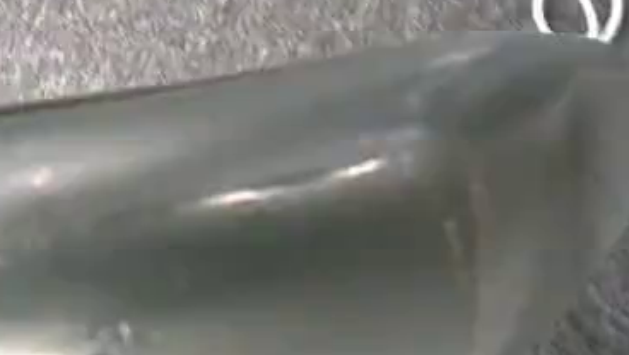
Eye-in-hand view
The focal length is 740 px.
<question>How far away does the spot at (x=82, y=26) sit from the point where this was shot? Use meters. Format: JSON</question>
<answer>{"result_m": 0.813}</answer>
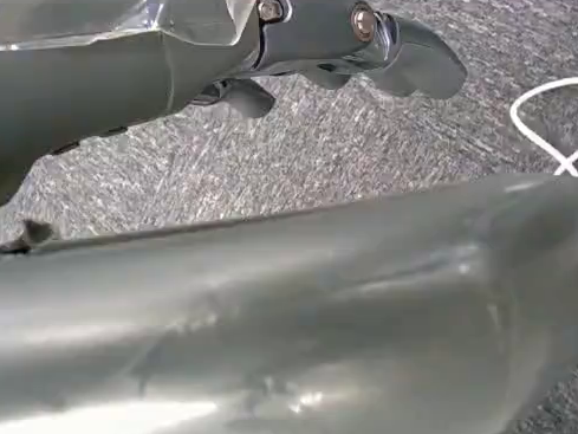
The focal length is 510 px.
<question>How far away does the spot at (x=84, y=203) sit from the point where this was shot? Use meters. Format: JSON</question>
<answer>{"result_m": 1.032}</answer>
